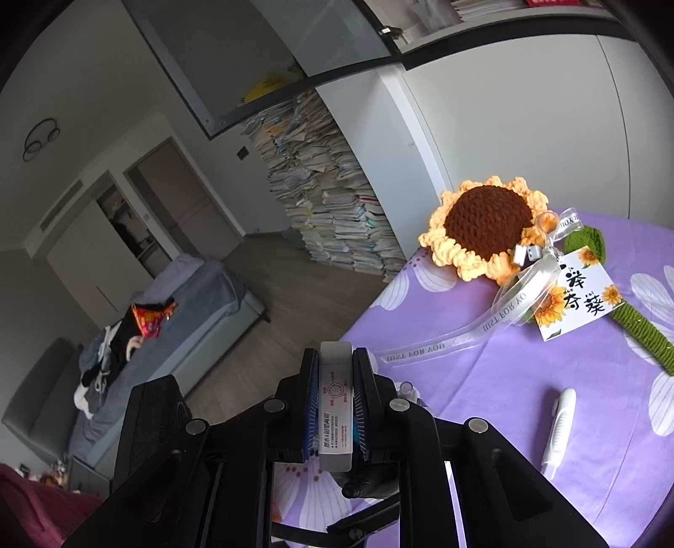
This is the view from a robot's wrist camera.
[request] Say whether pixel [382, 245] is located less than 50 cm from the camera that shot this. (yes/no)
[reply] No
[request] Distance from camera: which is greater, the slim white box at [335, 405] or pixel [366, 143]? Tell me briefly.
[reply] Pixel [366, 143] is further away.
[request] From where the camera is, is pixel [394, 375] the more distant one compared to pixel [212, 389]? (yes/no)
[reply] No
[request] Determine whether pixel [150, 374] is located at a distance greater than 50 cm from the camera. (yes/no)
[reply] Yes
